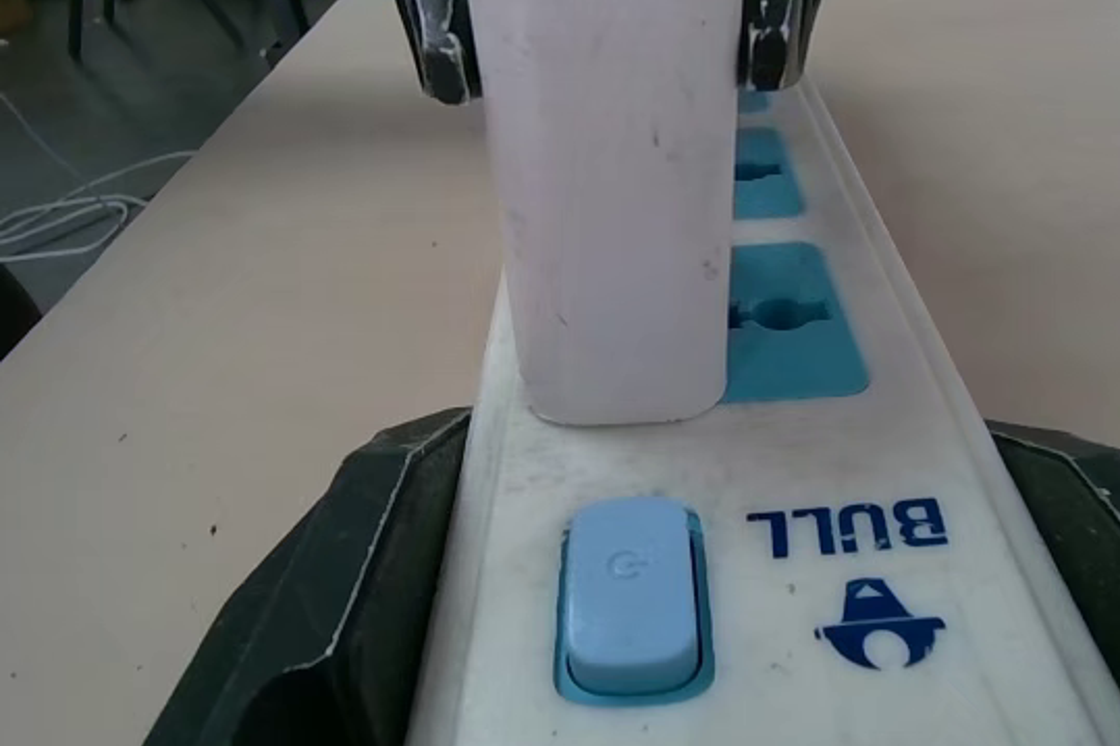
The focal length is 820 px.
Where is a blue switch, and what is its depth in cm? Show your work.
Pixel: (630, 591)
Edge pixels: (623, 500), (635, 693)
Apparent size = √((635 − 623)² + (693 − 500)²) = 193 px
Actual size ≈ 1.7 cm
Depth = focal length × actual size ÷ apparent size = 820 × 1.7 ÷ 193 = 7.2 cm
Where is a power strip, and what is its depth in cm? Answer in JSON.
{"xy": [832, 549], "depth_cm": 7.5}
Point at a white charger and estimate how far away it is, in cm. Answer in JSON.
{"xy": [605, 156], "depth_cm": 7.3}
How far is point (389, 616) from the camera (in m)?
0.068
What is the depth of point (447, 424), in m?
0.091
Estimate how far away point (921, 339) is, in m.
0.098
